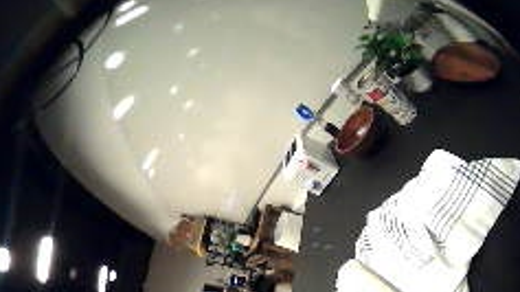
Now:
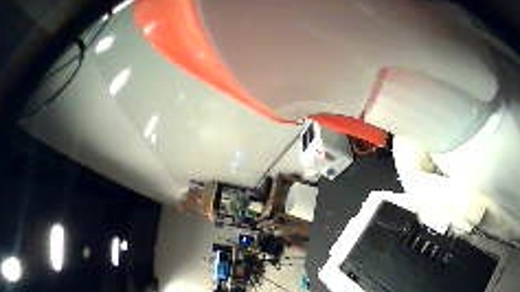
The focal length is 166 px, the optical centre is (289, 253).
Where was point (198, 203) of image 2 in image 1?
[187, 236]
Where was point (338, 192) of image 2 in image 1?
[324, 209]
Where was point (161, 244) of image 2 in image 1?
[150, 281]
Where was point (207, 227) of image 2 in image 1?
[197, 266]
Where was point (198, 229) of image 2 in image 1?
[189, 268]
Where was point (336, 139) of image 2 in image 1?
[319, 152]
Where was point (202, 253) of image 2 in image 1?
out of view
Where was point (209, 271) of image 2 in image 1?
out of view
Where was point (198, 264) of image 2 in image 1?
out of view
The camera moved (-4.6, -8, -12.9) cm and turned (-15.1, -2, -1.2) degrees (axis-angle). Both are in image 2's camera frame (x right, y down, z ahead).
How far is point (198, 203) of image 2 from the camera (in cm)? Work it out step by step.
Match in image 1: (187, 236)
Lens distortion: too large to triangulate
Depth by eye ≈ 209.6 cm
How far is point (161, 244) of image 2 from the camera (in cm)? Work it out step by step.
Match in image 1: (150, 281)
Lens distortion: too large to triangulate
Depth by eye ≈ 494.8 cm
